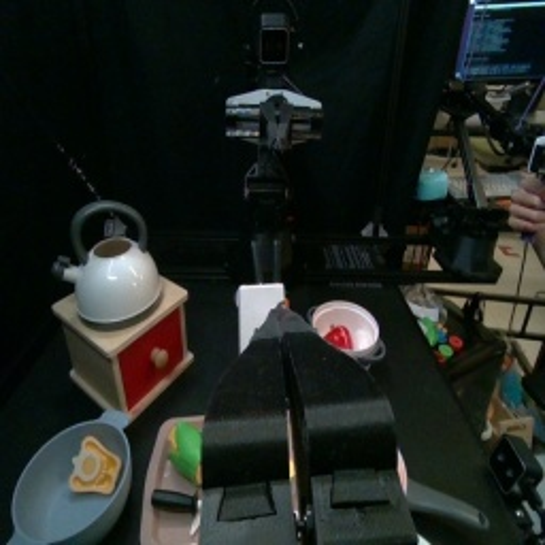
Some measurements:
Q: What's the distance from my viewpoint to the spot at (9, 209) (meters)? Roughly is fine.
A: 0.57 m from the camera.
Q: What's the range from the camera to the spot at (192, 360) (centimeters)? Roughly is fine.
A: It's roughly 56 cm from the lens.
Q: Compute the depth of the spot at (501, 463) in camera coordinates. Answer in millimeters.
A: It's 432 mm away.
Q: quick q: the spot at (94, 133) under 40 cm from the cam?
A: No.
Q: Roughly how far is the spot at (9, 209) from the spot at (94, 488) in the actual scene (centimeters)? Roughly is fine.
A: Around 41 cm.
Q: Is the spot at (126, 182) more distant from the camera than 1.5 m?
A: No.
